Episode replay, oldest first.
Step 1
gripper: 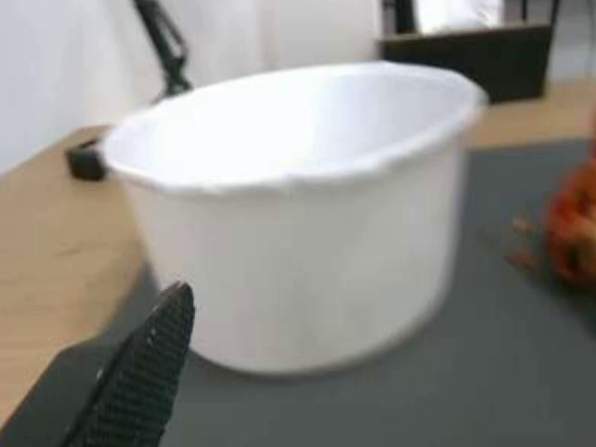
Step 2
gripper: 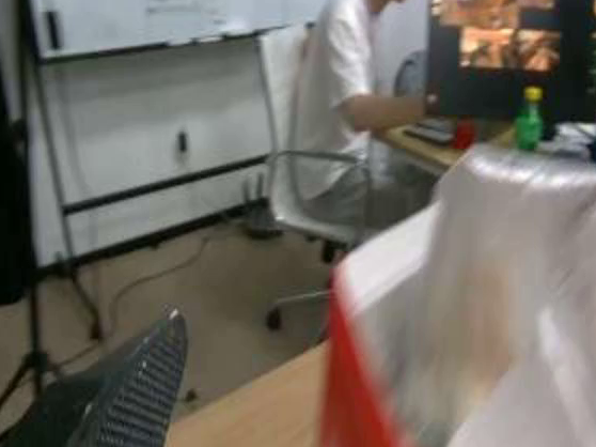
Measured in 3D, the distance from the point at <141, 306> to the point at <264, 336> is 52.0 cm.
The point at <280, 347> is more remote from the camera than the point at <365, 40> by 37.3 cm.
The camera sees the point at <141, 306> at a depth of 217.5 cm.
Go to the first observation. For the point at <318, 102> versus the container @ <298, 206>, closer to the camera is the container @ <298, 206>.
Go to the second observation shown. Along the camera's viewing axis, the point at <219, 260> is 235.4 cm out.
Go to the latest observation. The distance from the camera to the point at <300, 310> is 214.1 cm.
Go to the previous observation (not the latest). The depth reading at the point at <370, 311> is 27.3 cm.
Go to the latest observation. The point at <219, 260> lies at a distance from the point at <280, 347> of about 50.1 cm.
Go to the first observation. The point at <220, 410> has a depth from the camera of 27.2 cm.
